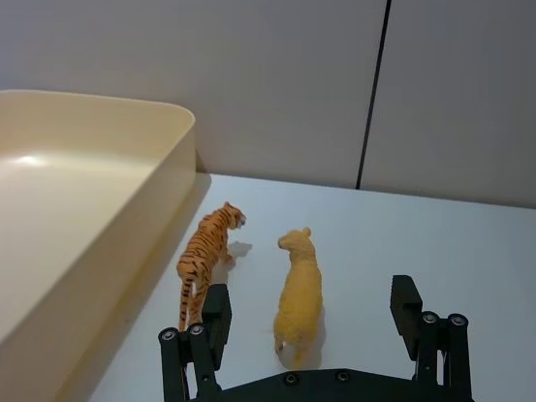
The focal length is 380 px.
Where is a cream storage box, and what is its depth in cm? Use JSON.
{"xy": [138, 112], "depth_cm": 41.4}
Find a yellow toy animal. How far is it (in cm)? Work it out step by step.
Location: (299, 302)
Edge pixels: (280, 297), (322, 299)
Apparent span = sqrt((322 - 280)^2 + (299 - 297)^2) = 42 px
Real span: about 2.7 cm
Distance from the camera = focal length * real span / apparent span = 380 * 2.7 / 42 = 24.4 cm
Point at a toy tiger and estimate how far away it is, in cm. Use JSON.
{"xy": [207, 254], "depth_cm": 27.2}
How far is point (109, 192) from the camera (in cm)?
40.7
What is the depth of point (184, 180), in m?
0.381
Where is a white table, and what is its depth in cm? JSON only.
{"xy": [497, 268], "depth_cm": 35.2}
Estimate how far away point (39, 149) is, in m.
0.442
